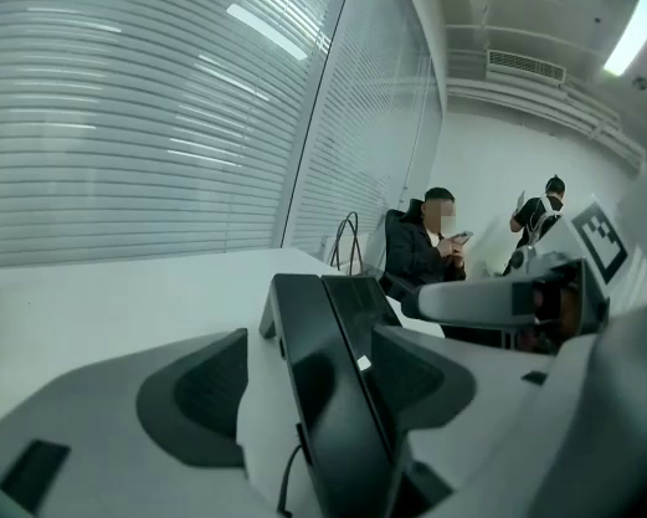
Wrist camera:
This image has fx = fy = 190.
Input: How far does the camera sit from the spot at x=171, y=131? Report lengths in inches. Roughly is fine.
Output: 8 inches.
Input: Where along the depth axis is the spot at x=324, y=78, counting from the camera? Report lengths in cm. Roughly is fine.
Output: 37 centimetres.
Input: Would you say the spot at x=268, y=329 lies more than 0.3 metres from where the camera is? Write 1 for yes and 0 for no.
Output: 0
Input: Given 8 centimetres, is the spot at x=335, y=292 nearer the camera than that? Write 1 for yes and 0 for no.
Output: 0
